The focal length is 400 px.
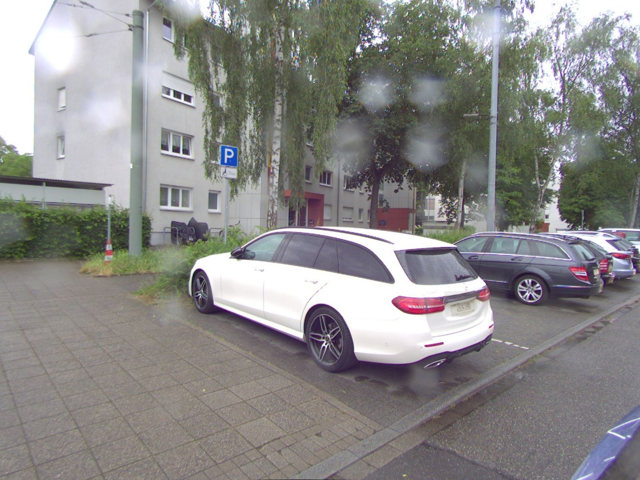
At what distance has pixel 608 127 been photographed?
3052cm

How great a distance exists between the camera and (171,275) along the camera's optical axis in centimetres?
728

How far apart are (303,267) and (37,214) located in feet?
33.8

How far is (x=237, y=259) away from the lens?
5726 mm

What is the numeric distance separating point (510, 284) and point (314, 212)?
17.3 m

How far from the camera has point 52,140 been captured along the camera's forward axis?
22.1m

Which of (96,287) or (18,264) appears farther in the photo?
(18,264)

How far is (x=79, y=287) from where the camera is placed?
761 cm

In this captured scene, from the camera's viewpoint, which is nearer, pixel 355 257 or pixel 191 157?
pixel 355 257

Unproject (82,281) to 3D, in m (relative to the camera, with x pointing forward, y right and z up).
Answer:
(8.21, -5.05, -0.84)

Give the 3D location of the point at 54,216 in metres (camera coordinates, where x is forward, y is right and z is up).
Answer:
(11.58, -7.99, 0.68)

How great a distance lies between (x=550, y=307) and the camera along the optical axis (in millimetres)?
8130

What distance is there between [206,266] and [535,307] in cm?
644

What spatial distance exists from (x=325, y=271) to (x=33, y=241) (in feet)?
35.6

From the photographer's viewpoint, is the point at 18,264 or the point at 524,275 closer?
the point at 524,275

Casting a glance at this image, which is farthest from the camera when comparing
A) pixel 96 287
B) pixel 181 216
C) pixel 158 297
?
pixel 181 216

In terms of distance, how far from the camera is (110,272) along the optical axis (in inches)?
358

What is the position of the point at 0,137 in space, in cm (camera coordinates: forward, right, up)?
(6475, -5433, 1677)

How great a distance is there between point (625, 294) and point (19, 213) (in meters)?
16.3

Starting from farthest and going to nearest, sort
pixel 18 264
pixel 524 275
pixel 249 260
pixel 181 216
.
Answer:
pixel 181 216 → pixel 18 264 → pixel 524 275 → pixel 249 260

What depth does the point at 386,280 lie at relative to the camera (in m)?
3.92

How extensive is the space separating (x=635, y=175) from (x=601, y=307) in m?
29.7

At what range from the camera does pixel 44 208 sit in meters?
11.5
